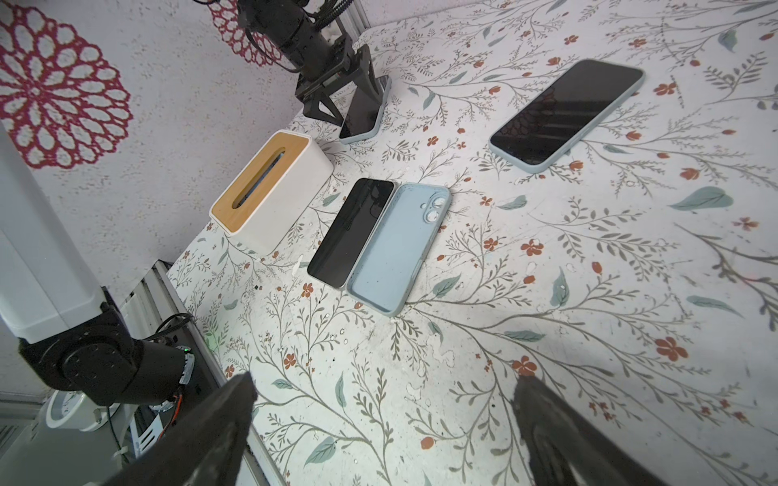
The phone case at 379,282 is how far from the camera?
301 mm

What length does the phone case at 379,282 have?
154 mm

